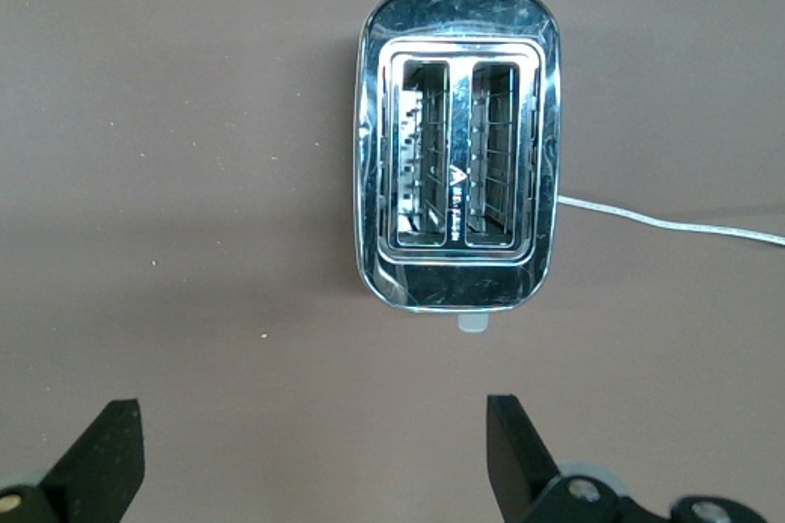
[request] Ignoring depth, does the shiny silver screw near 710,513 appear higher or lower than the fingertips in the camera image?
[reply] The shiny silver screw near 710,513 is lower in the camera image.
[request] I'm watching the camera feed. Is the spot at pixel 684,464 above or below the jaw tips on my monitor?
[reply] The spot at pixel 684,464 appears below the jaw tips in the image.
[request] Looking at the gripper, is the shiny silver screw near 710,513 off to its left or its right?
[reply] Right, judging by the image.
